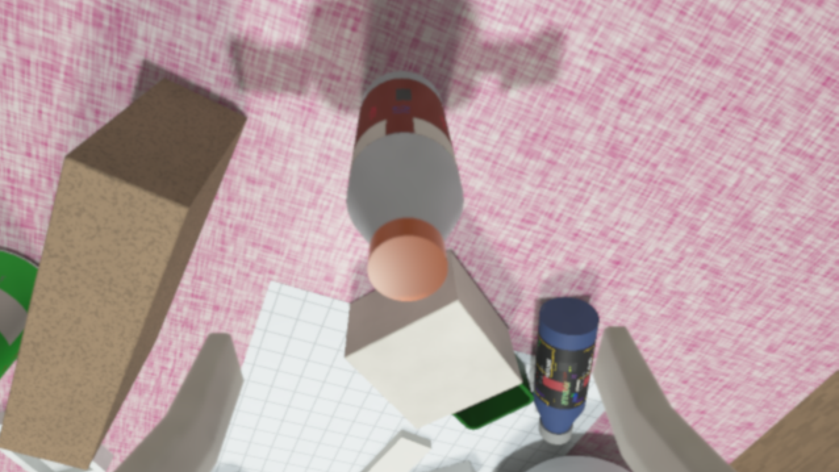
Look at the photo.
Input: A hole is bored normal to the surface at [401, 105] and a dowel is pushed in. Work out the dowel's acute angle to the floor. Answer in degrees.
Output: 0
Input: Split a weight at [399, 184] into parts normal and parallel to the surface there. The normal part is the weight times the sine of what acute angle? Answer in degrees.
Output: 22
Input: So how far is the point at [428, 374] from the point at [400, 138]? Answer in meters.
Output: 0.21
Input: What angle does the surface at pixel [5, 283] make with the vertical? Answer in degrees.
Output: 0
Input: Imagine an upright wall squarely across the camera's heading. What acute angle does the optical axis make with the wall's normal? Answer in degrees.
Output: 57
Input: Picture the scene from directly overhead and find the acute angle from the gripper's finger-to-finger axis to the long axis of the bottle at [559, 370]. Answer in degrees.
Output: 87
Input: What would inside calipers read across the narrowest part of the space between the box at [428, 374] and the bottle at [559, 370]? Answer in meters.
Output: 0.02
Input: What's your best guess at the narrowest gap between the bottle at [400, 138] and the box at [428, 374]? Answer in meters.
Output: 0.08
